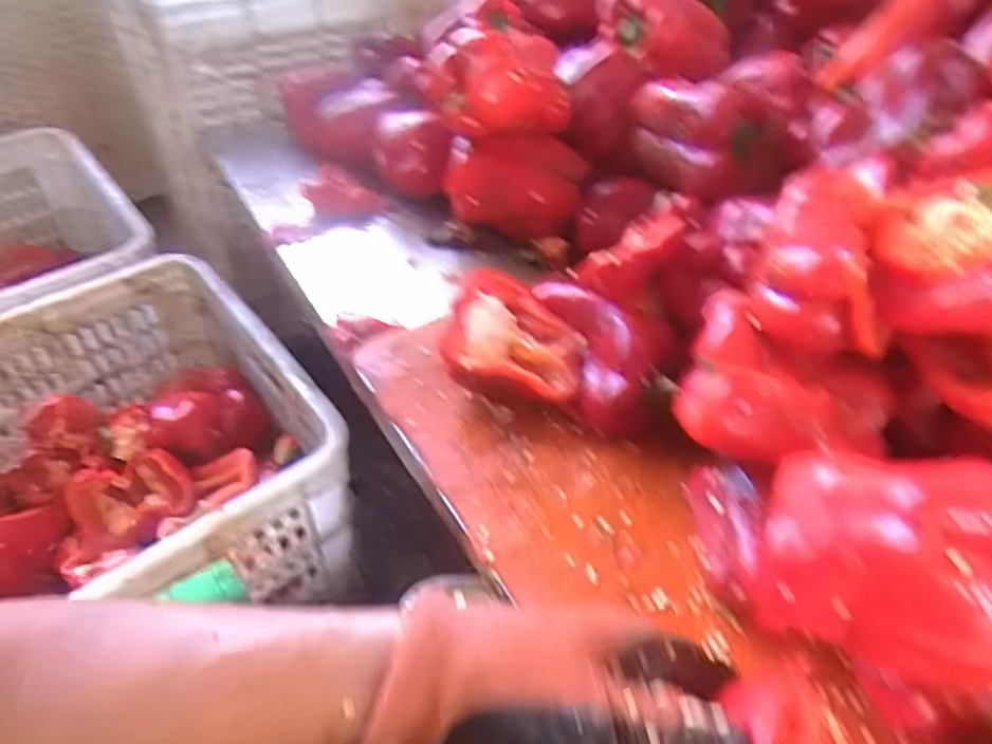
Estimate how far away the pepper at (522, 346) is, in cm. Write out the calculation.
Endpoints: (440, 339), (580, 387)
Real size ≈ 9.8 cm
Size in the image = √((580 - 440)² + (387 - 339)²) = 148 px
Focal length ≈ 670 px
Distance from the camera = focal length · real size / size in the image = 670 · 9.8 / 148 = 44.4 cm
